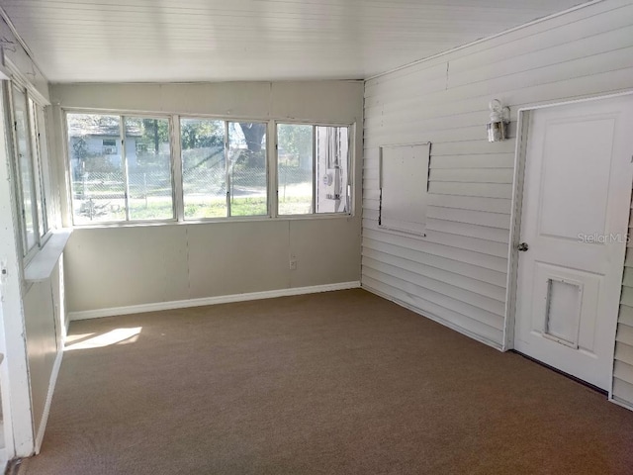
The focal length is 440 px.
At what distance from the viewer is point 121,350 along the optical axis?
390 centimetres

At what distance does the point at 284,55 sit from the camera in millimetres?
3855

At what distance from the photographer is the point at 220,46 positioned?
3320mm

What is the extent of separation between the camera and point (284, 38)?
10.6ft

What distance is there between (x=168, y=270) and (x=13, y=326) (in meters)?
2.68

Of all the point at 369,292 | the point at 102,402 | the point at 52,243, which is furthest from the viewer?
the point at 369,292

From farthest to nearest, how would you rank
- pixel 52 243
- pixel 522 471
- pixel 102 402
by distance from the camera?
pixel 52 243 > pixel 102 402 > pixel 522 471

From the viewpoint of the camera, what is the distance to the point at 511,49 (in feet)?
11.9

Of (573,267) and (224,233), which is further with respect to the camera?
(224,233)

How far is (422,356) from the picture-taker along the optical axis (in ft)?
12.3

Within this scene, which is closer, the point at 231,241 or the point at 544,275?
the point at 544,275

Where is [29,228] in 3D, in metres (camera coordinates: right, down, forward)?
(-1.95, -0.06, 3.00)

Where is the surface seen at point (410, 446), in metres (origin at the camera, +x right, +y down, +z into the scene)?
(0.54, 1.19, 2.52)

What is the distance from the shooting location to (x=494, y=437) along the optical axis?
8.50 feet

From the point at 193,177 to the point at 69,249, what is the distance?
1.49 meters

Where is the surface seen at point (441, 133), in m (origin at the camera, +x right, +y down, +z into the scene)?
(1.25, -1.04, 4.43)

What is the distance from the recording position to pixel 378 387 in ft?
10.6

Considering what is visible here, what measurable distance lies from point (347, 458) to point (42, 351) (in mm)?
2094

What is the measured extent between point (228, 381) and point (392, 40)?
302 cm

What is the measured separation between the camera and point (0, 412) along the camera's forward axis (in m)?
2.62

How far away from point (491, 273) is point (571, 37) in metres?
1.94

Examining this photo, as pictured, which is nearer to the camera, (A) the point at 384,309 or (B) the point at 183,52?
(B) the point at 183,52

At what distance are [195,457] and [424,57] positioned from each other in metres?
4.09
